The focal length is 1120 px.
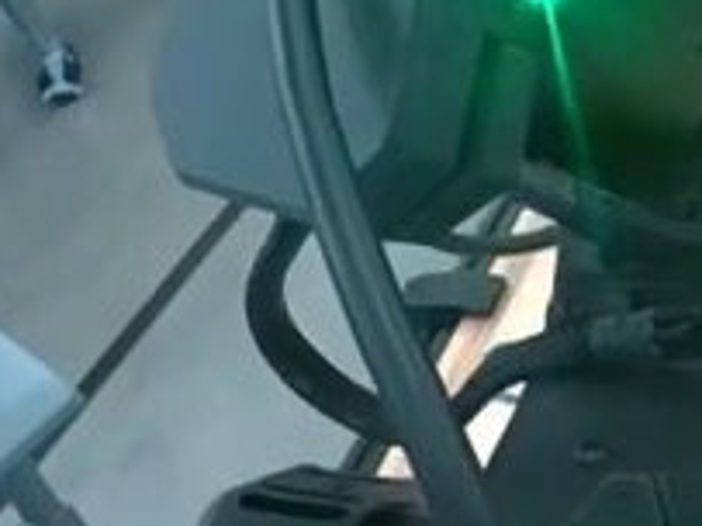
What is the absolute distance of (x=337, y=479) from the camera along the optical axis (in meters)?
0.24

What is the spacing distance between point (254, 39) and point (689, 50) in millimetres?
69

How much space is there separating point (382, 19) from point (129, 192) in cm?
287.2

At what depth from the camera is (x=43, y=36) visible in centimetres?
364.2

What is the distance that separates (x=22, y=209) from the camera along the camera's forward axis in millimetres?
3155

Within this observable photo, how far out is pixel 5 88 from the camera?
13.037ft

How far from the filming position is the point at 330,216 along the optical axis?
0.459ft

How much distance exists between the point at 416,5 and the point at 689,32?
0.06 metres

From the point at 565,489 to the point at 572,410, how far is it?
18 millimetres

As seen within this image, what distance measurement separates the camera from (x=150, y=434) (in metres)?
2.13

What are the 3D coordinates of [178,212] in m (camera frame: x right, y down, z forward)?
(-0.391, -0.115, 2.767)

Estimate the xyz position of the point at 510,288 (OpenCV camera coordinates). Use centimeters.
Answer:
(8.0, 1.3, 55.5)

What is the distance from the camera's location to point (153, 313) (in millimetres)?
2458

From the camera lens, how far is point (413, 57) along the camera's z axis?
5.58 inches

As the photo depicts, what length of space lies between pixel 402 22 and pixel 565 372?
0.08 m

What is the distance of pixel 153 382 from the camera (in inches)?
88.86

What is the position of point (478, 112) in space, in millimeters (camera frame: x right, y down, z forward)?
(18, -20, 151)
